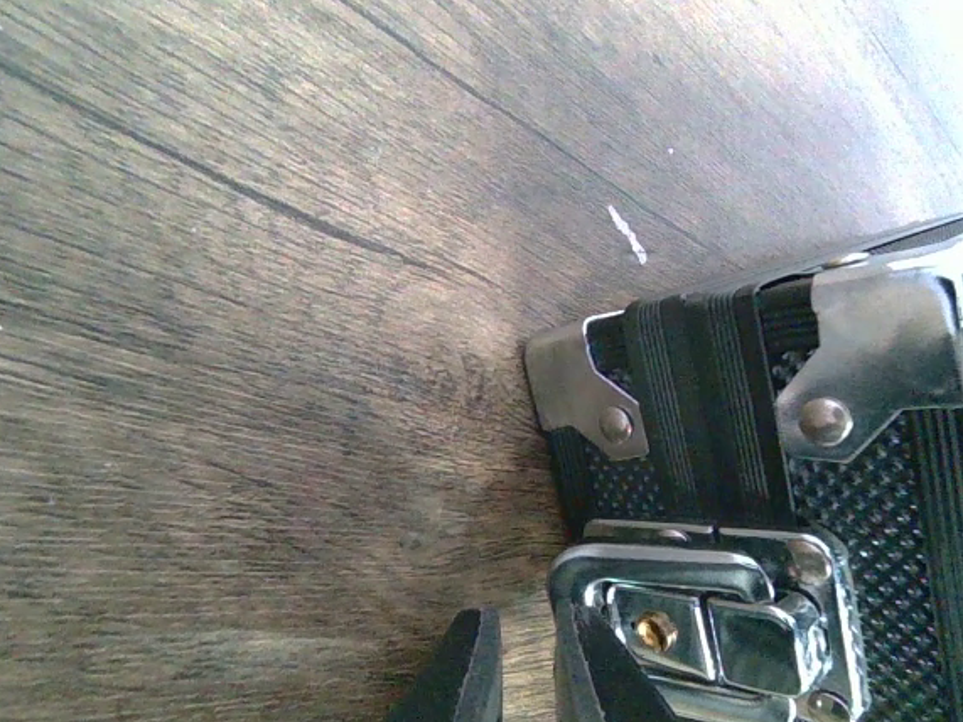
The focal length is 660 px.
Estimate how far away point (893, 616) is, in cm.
7.9
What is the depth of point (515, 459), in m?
0.108
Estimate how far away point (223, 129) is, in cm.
7.7
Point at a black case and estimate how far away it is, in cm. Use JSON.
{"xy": [943, 510], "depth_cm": 7.2}
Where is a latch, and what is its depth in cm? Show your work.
Pixel: (737, 619)
Opposite edges: (703, 719), (717, 528)
Apparent size = sqrt((717 - 703)^2 + (719 - 528)^2) = 192 px
Physical size ≈ 2.6 cm
Distance = focal length * physical size / apparent size = 660 * 2.6 / 192 = 8.9 cm
